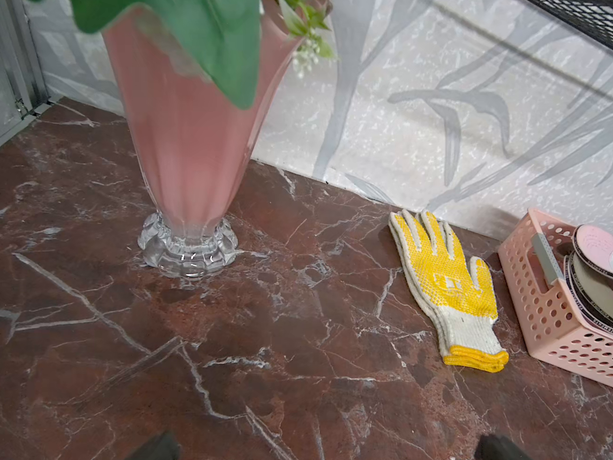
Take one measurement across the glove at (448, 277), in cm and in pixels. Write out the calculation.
True size ≈ 22.7 cm
Opposite edges: (428, 212), (476, 368)
Size in pixels = √((476 − 428)² + (368 − 212)²) = 163 px
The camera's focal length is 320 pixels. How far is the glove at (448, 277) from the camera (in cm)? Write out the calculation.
Depth = focal length × true size / size in pixels = 320 × 22.7 / 163 = 44.6 cm
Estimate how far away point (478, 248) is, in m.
0.517
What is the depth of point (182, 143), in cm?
19.8
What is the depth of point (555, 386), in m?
0.389
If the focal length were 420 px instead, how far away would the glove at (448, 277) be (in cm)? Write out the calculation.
Depth = focal length × true size / size in pixels = 420 × 22.7 / 163 = 58.5 cm
